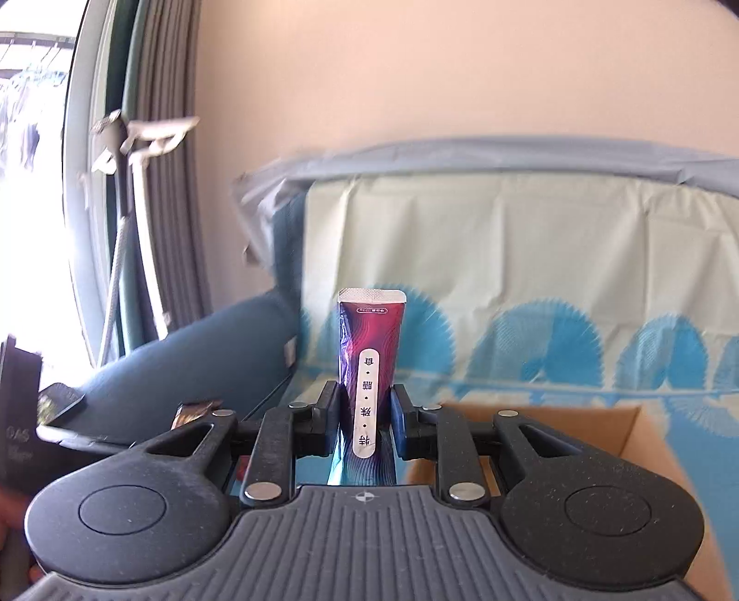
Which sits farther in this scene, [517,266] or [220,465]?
[517,266]

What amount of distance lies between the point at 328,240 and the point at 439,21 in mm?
650

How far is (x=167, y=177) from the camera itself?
0.85 m

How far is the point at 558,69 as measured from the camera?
1.914 feet

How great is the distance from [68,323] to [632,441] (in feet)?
4.55

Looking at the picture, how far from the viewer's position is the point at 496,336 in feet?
1.91

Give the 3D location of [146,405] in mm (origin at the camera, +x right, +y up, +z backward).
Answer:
(-275, -120, -359)

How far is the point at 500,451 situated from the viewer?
0.264ft

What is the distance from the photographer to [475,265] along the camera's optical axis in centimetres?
60.2

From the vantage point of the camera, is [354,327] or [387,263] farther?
[387,263]

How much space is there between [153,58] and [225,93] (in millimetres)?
284

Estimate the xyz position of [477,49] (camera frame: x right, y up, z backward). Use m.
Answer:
(0.274, 0.636, -0.632)

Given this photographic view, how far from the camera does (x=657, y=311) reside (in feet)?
1.63

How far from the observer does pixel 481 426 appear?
0.09 m

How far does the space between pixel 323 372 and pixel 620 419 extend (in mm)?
506

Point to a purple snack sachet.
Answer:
[370,356]

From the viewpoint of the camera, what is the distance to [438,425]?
0.09 meters

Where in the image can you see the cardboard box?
(554,419)

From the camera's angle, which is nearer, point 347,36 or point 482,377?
point 482,377

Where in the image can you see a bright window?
(37, 185)
